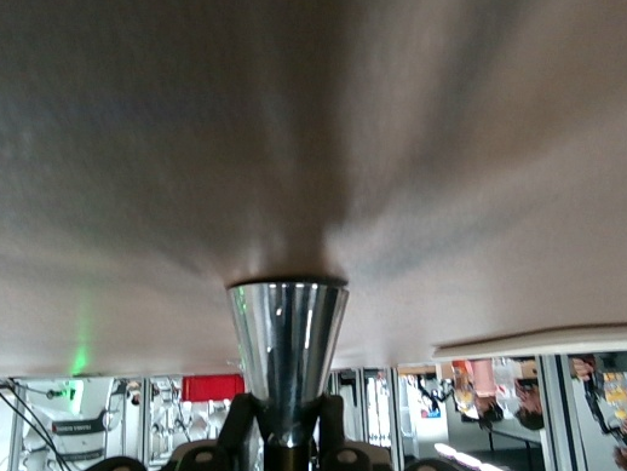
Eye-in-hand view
<question>Is the metal cup located at 287,340 nearer to the point the photo was taken from than point 408,293?
(A) No
(B) Yes</question>
<answer>B</answer>
<question>What's the depth of point 205,321 in this frame?
(A) 14.4 cm
(B) 22.7 cm</question>
<answer>B</answer>
<question>What's the depth of point 498,195 in this frame?
(A) 35.3 cm
(B) 8.2 cm
(C) 17.0 cm
(D) 4.0 cm</question>
<answer>B</answer>
<question>Which is closer to where the photo was taken from, point 289,137 or point 490,270?
(A) point 289,137
(B) point 490,270</question>
<answer>A</answer>
